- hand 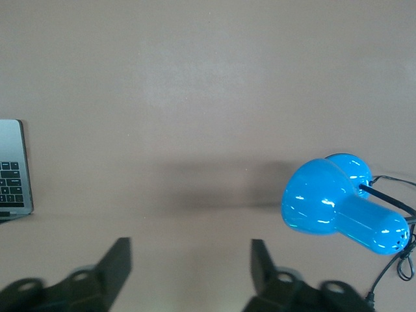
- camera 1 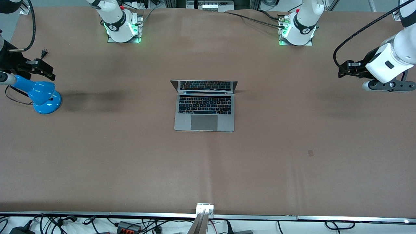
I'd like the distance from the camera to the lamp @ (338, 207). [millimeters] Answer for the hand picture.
321 millimeters.

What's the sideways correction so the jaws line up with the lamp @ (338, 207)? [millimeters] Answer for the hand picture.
Right by 177 millimeters.

